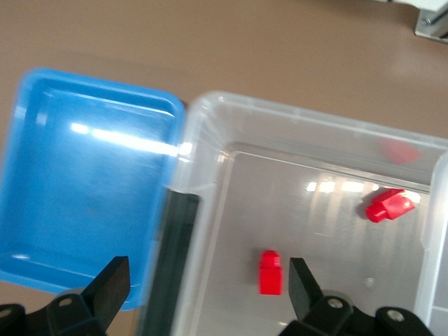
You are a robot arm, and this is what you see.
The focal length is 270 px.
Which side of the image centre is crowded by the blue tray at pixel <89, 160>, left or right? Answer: left
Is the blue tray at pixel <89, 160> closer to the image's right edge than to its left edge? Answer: no
